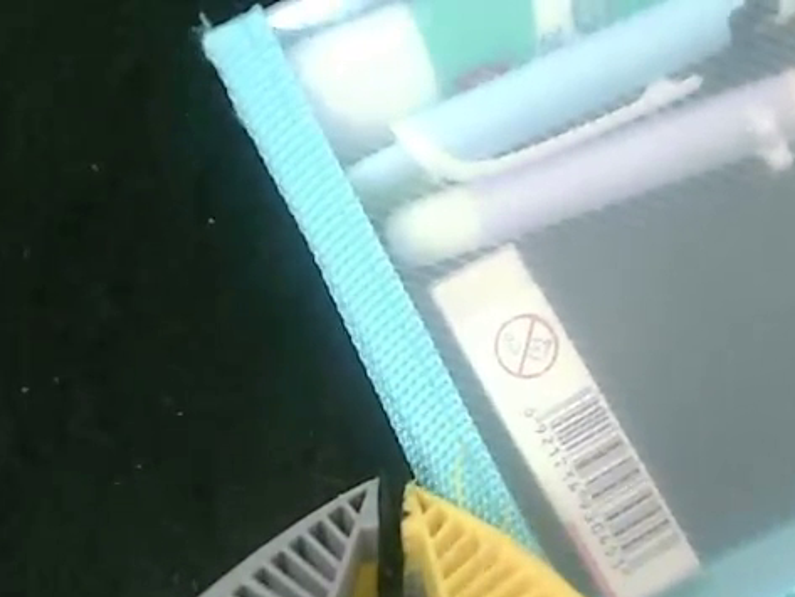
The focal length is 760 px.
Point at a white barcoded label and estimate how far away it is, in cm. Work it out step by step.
Location: (560, 421)
Endpoints: (469, 265), (659, 591)
Size in the image = √((659 − 469)² + (591 − 265)²) = 377 px
Physical size ≈ 7.6 cm
Depth = focal length × physical size / size in the image = 760 × 7.6 / 377 = 15.3 cm
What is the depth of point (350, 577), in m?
0.113
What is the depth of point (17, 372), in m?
0.177
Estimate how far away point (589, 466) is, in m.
0.153
